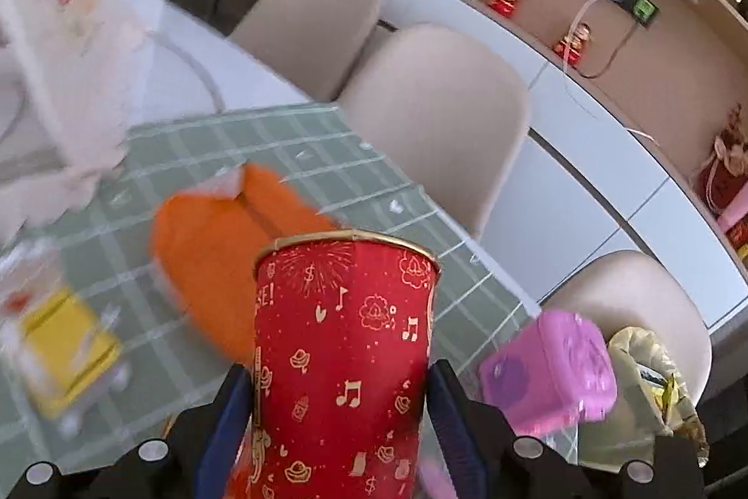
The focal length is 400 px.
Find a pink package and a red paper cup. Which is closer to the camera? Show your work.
Pink package: pixel (550, 379), depth ≈ 24.2 cm
Red paper cup: pixel (342, 320), depth ≈ 10.2 cm
Comparison: 10.2 < 24.2
Answer: red paper cup
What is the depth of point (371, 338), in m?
0.102
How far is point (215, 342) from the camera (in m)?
0.237
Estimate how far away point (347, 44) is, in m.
0.872
